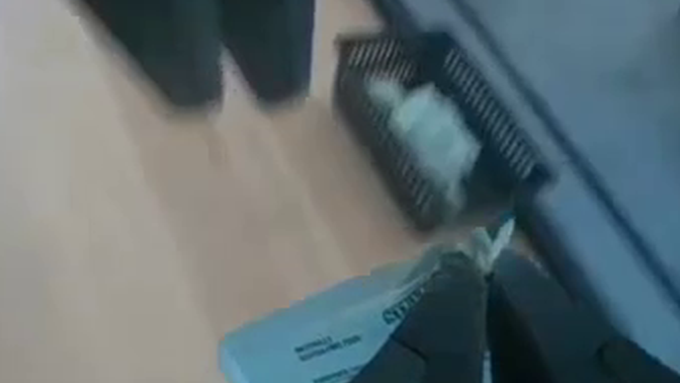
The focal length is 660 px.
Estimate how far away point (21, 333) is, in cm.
31.5
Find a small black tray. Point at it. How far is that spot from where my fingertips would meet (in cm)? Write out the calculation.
Where the fingertips would meet: at (463, 292), depth: about 10.9 cm
Small black tray: at (417, 61), depth: about 52.4 cm
Ahead = object depth - fingertip depth = 52.4 - 10.9 = 41.5 cm
Right of the fingertips: about 0.4 cm
Down from the fingertips: about -11.3 cm
Straight-line distance = sqrt(ahead^2 + right^2 + down^2) = sqrt(41.5^2 + 0.4^2 + (-11.3)^2) = 43.0 cm
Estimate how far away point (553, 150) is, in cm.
200.0
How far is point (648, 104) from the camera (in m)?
2.405
